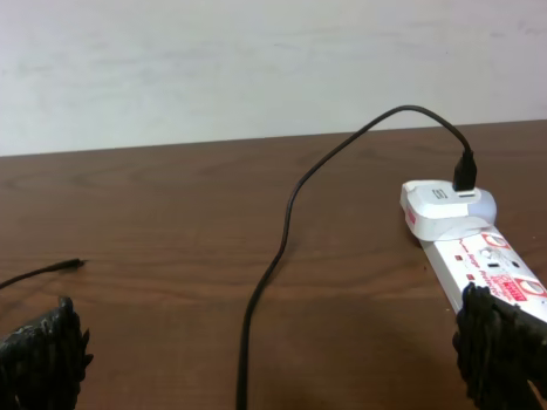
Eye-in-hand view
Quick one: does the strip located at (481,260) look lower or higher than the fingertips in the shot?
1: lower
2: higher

2

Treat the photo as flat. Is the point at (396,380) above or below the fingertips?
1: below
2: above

1

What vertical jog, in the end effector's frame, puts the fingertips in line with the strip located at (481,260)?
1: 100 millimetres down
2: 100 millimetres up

1

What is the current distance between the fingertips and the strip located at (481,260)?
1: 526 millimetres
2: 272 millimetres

2

